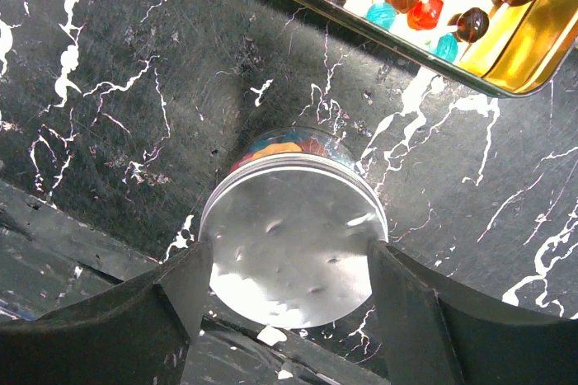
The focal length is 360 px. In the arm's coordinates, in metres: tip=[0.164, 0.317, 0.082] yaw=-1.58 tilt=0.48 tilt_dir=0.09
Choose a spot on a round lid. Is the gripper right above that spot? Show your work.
Round lid: at (294, 218)
Going straight down, the gripper lands at: (289, 244)
Error right in the image ≈ 0.002 m
Error up in the image ≈ 0.013 m
Image right, in the arm's axes = (cos(yaw), sin(yaw)) = (cos(-1.58), sin(-1.58)) = (-0.009, -1.000)
Image up, in the arm's axes = (-sin(yaw), cos(yaw)) = (1.000, -0.009)
Move = error right * image right + error up * image up = 0.002 * (-0.009, -1.000) + 0.013 * (1.000, -0.009) = (0.013, -0.002) m
Target = tip + move = (0.164, 0.317) + (0.013, -0.002) = (0.177, 0.315) m
Distance to move = sqrt(0.013^2 + (-0.002)^2) = 0.013 m
Lined up (within 0.02 m)? 0.013 < 0.02, so yes
